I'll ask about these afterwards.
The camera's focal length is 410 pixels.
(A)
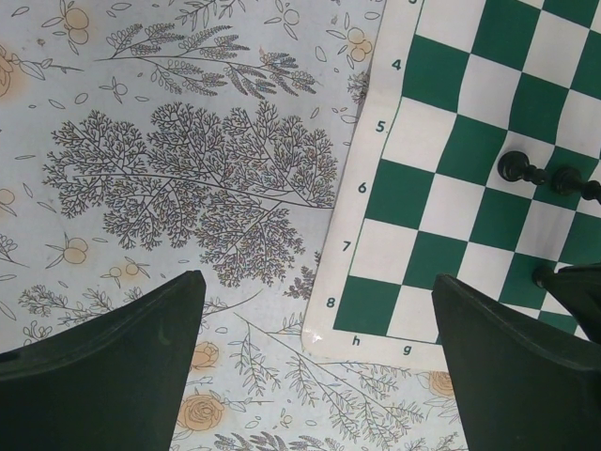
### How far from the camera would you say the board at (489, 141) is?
24.5 cm.

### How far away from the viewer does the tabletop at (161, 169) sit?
22.5 cm.

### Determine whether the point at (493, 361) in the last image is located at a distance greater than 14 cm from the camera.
Nope.

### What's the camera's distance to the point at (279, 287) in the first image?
24.8 cm.

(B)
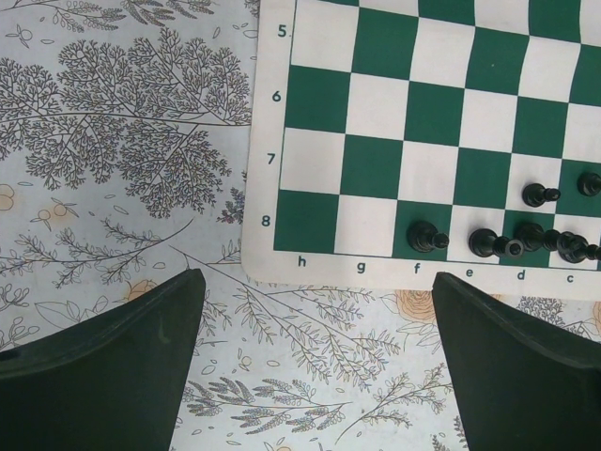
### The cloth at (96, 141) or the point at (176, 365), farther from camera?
The cloth at (96, 141).

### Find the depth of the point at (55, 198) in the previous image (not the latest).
22.1 cm.

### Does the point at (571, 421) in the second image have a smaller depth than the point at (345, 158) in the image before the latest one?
Yep.

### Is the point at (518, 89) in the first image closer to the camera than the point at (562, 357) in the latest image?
Nope.

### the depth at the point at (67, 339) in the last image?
8.7 cm.

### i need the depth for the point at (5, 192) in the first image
21.7 cm.

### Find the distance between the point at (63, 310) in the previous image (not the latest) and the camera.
23.3 cm.

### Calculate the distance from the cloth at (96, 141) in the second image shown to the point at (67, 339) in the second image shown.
18.0 cm.

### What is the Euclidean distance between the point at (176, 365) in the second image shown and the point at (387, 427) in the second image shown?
19.2 cm.

